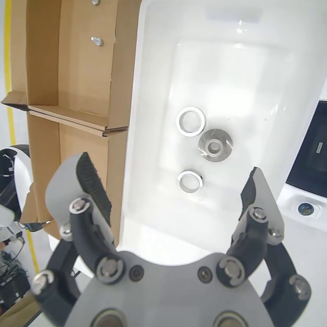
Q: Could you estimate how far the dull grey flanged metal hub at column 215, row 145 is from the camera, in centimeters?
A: 25.5 cm
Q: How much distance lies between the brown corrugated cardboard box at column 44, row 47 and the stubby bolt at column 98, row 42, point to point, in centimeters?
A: 12.9 cm
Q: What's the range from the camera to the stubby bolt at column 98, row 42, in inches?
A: 11.4 in
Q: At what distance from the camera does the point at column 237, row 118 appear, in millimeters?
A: 246 mm
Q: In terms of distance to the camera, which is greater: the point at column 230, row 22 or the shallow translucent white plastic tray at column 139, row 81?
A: the shallow translucent white plastic tray at column 139, row 81
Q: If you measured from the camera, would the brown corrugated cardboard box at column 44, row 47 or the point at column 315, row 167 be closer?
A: the brown corrugated cardboard box at column 44, row 47
